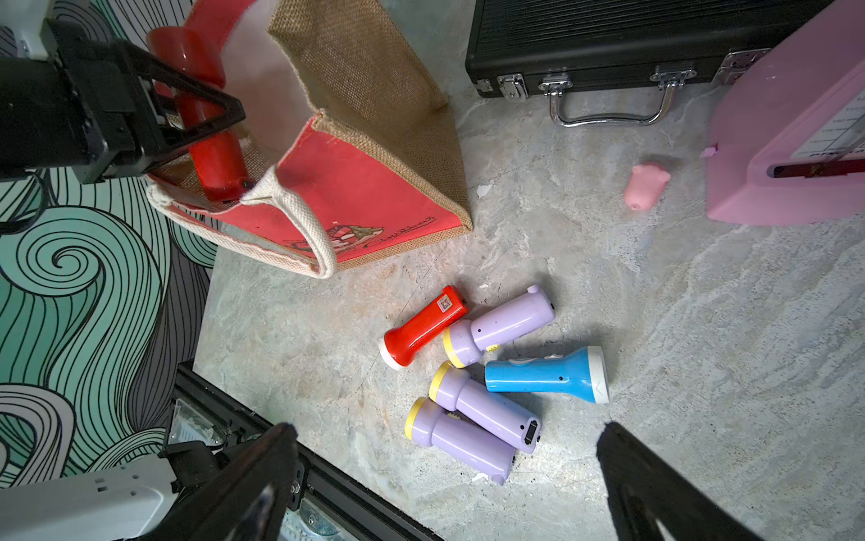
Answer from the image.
- To swap the places of the red flashlight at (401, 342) and the soft woven off-white handle, which way in the image must the soft woven off-white handle move, right or left?
(A) right (B) left
- A
- Is the soft woven off-white handle in the direction the gripper goes when it moves left in the camera image?
(A) no (B) yes
- B
- If only the red flashlight can be moved, which way, left or right, should it go in the camera image to line up with the gripper?
(A) left (B) right
- B
- If the lens is focused on the red flashlight, should I tell the photographer to turn the focus farther or nearer to sharpen the soft woven off-white handle?
(A) nearer (B) farther
- A
- Suppose the red flashlight and the soft woven off-white handle were shifted, keeping their distances from the camera, so it looked straight through both. Which would be at the back, the red flashlight or the soft woven off-white handle?
(A) the soft woven off-white handle (B) the red flashlight
- B
